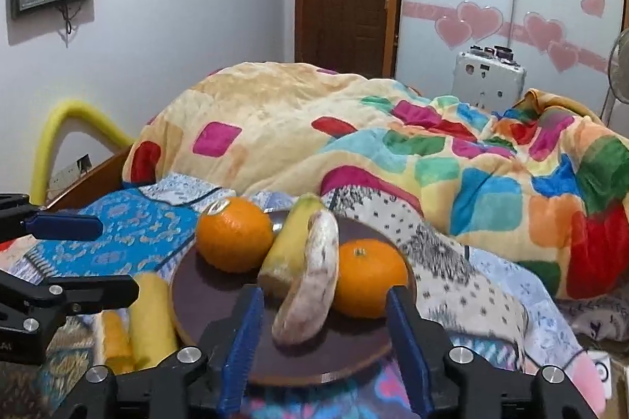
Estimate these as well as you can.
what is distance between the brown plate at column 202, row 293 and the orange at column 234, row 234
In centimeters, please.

5.7

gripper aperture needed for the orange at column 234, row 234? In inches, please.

2.4

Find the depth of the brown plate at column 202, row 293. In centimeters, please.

24.3

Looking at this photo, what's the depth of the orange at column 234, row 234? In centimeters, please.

23.9

